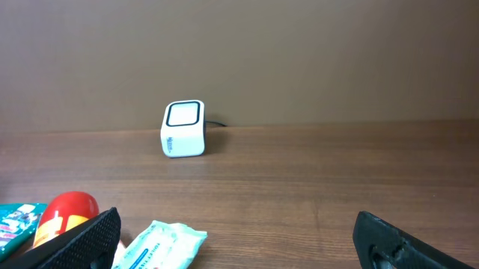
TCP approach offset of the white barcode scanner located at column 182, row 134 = 38.1 centimeters.
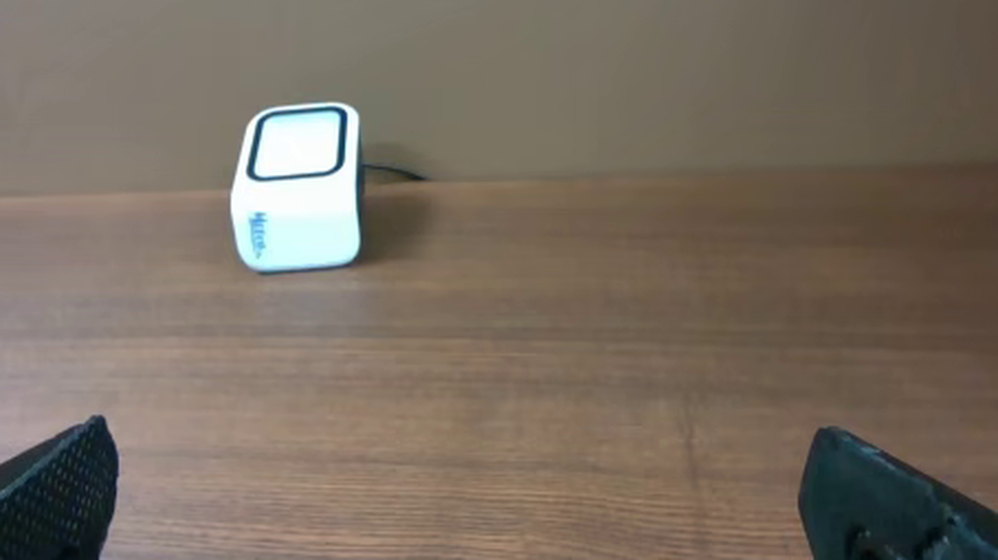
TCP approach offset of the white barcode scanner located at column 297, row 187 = 39.0 centimeters.
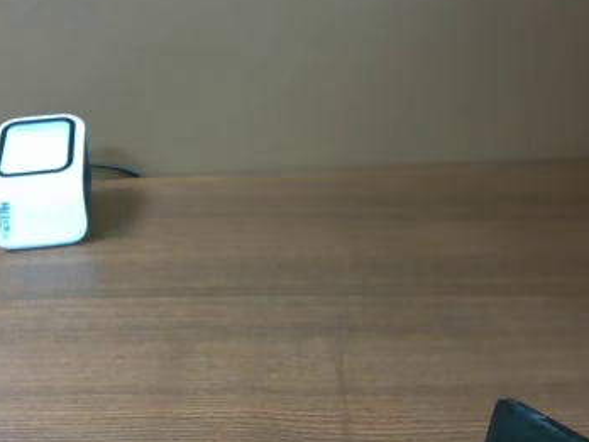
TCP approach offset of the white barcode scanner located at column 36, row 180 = 38.4 centimeters.
